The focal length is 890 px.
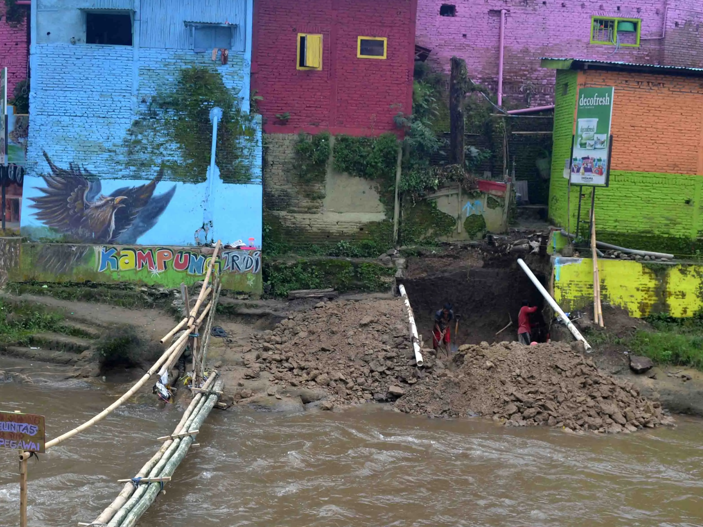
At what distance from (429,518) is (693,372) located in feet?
27.7

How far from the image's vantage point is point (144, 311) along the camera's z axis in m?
19.3

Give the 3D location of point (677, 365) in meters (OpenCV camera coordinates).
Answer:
(6.48, 2.04, 18.10)

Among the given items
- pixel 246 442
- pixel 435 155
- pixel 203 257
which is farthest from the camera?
pixel 435 155

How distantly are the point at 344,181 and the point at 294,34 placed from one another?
152 inches

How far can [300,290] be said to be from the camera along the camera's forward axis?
67.7 feet

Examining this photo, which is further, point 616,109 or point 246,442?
point 616,109

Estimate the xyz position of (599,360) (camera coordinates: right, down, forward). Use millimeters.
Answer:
(4897, 1924, 17867)

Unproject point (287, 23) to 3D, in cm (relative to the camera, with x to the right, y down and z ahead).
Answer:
(-160, -596, 2226)

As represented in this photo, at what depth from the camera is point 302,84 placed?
2231 centimetres

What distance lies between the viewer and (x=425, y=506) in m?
12.0

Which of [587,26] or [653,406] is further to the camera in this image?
[587,26]

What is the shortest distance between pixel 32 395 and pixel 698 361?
1299 cm

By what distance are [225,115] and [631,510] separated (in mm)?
13081

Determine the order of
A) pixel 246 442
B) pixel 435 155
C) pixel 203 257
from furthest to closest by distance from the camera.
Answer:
pixel 435 155 → pixel 203 257 → pixel 246 442

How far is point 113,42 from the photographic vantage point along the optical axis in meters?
22.6

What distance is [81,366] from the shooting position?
57.9 ft

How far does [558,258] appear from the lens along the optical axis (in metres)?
19.7

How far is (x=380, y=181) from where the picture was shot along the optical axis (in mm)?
22257

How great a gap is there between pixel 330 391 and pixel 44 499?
6.60m

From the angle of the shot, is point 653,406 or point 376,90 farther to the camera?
point 376,90

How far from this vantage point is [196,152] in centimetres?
2110

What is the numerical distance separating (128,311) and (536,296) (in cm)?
932
